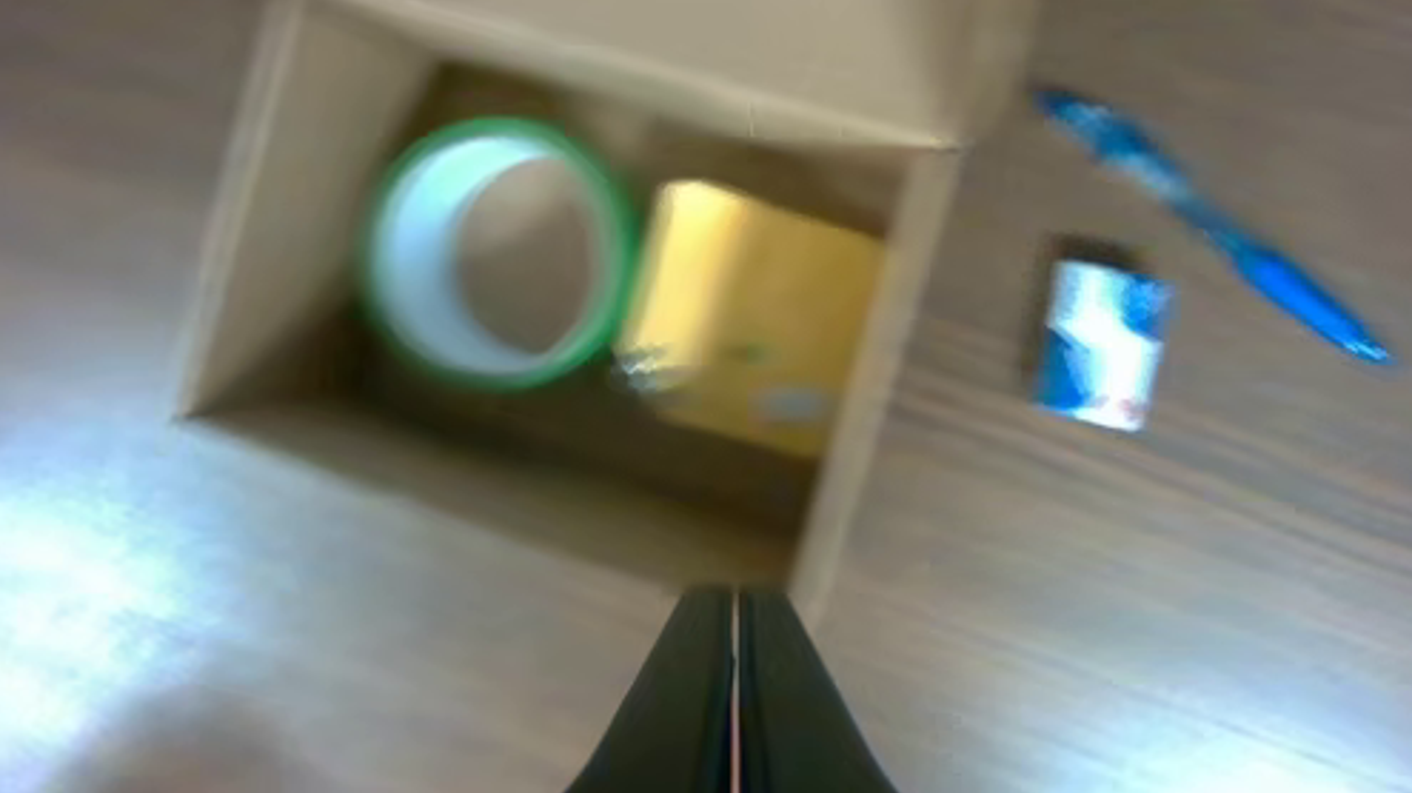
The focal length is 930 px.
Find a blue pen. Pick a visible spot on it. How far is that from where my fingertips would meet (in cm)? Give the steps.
Where the fingertips would meet: pixel (737, 622), depth ≈ 9.5 cm
Blue pen: pixel (1125, 146), depth ≈ 32.1 cm
Forward = object depth - fingertip depth = 32.1 - 9.5 = 22.6 cm
Right of the fingertips ≈ 13.5 cm
Down from the fingertips ≈ -8.2 cm
Distance = √(forward² + right² + down²) = √(22.6² + 13.5² + (-8.2)²) = 27.6 cm
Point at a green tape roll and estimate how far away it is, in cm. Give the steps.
Pixel: (446, 172)
Edges: (459, 380), (544, 125)
Size in the image = √((544 - 459)² + (380 - 125)²) = 269 px
Actual size ≈ 9.0 cm
Distance = focal length × actual size / size in the image = 930 × 9.0 / 269 = 31.1 cm
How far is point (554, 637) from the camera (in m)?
0.357
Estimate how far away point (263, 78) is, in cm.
26.6
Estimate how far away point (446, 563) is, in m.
0.363
